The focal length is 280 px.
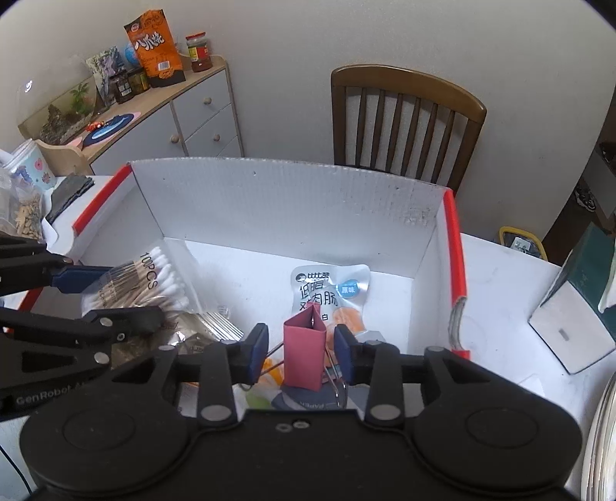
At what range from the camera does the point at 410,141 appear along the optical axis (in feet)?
2.616

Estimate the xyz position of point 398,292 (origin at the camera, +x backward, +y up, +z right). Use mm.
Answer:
(-250, -26, 88)

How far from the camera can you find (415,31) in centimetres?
54.2

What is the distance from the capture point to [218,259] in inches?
11.20

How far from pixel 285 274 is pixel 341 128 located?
74.1 cm

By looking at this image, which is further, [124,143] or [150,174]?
[124,143]

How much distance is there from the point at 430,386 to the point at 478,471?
0.040m

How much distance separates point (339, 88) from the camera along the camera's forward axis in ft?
2.409

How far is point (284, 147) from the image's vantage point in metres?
1.006

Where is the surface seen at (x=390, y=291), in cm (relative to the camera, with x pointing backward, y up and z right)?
(-25.0, -2.6, 8.1)

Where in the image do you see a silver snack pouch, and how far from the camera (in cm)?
(331, 287), 23.7 cm

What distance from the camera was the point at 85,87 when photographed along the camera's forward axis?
1.656ft

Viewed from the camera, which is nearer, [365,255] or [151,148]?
[365,255]

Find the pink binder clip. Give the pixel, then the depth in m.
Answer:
(306, 353), 0.133 m

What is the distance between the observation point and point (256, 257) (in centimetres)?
28.3

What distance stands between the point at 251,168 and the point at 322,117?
0.784m

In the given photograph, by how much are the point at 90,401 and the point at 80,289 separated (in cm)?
13.6

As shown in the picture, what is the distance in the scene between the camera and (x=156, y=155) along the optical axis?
622 millimetres

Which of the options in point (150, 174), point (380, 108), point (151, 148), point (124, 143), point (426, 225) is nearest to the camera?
point (426, 225)
